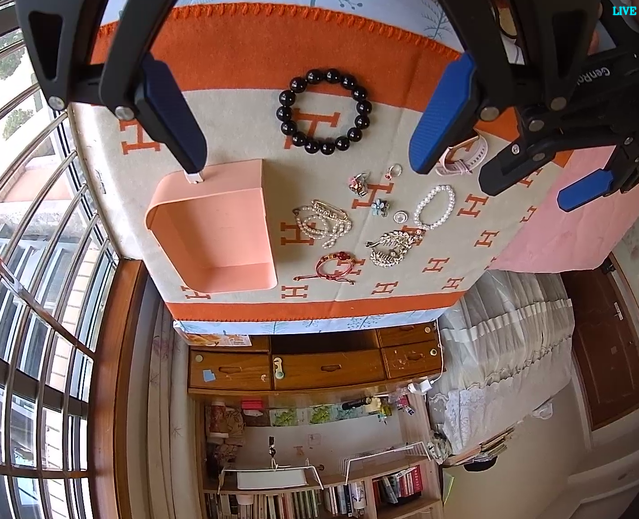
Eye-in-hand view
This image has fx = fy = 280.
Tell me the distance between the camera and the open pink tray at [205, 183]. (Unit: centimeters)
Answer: 23.8
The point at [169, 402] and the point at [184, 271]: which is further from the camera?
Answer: point at [169, 402]
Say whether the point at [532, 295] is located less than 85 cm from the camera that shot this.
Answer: Nope
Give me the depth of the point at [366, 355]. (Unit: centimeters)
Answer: 116.2
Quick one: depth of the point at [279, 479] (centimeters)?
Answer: 91.2
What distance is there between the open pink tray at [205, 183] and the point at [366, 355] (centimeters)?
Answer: 109.8
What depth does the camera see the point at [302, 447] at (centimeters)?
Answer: 128.4
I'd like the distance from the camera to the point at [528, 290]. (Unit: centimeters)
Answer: 145.8
